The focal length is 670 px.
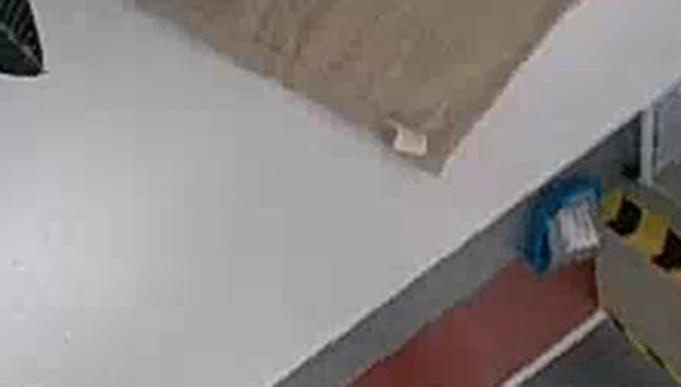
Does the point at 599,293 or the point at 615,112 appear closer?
the point at 615,112

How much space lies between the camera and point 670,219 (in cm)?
220.1

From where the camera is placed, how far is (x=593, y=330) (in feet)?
10.093

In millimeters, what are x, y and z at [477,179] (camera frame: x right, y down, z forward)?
(102, -10, 509)

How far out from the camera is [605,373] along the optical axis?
11.518 feet

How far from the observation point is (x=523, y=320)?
2.615 meters

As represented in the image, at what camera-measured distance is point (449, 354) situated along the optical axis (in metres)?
2.448

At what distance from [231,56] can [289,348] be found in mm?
252

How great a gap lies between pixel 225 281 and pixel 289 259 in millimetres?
47

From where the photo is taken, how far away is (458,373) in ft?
8.482

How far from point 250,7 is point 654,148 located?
2.144 metres

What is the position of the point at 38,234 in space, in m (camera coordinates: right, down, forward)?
(-0.156, 0.021, 0.335)

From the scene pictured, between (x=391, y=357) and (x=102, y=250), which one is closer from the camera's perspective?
(x=102, y=250)

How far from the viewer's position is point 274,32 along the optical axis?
34.2cm

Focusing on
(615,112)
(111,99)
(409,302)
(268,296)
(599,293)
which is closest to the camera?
(111,99)

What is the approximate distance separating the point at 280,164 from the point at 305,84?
0.173 feet

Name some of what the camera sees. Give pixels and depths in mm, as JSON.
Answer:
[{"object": "small white tag", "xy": [412, 139], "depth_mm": 429}]

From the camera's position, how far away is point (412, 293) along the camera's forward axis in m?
2.065
